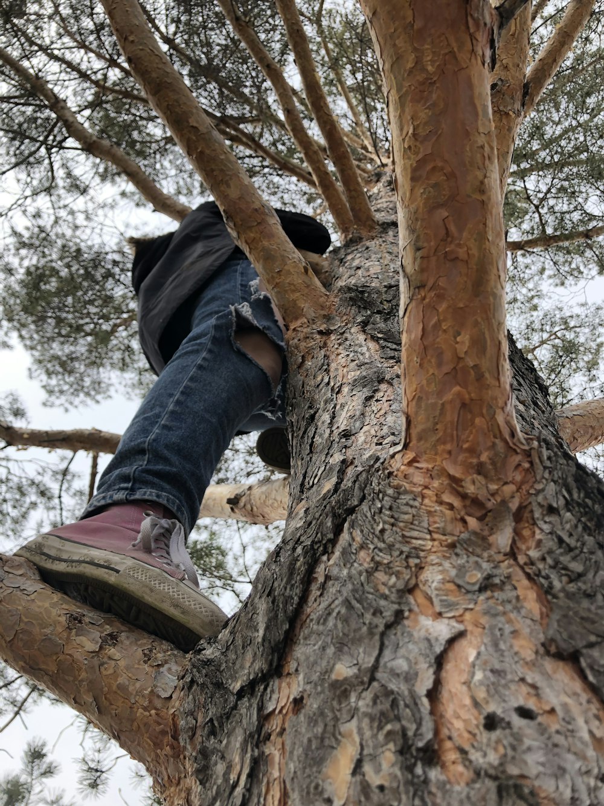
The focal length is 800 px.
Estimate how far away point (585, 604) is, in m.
0.827
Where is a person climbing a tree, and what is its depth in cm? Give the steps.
Pixel: (180, 427)
Edge pixels: (122, 617), (277, 211)
Size in the image = √((277 − 122)² + (617 − 211)²) = 435 px
Real size ≈ 77.0 cm
Distance = focal length × real size ÷ size in the image = 800 × 77.0 ÷ 435 = 141.6 cm
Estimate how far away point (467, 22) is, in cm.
89.3
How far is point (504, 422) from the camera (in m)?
0.937
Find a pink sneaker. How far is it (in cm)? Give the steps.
Pixel: (130, 571)
Edge pixels: (48, 532), (224, 619)
Size in the image = √((224 − 48)² + (619 − 532)²) = 196 px
Real size ≈ 27.9 cm
Distance = focal length × real size ÷ size in the image = 800 × 27.9 ÷ 196 = 113.9 cm
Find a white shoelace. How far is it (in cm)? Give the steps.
Pixel: (167, 544)
Edge pixels: (144, 520), (198, 587)
Size in the image = √((198 − 144)² + (587 − 520)²) = 86 px
Real size ≈ 13.3 cm
Distance = focal length × real size ÷ size in the image = 800 × 13.3 ÷ 86 = 123.7 cm
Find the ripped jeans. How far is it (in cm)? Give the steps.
Pixel: (200, 402)
Edge pixels: (144, 499), (258, 279)
Size in the image = √((258 − 144)² + (499 − 279)²) = 248 px
Real size ≈ 44.8 cm
Distance = focal length × real size ÷ size in the image = 800 × 44.8 ÷ 248 = 144.5 cm
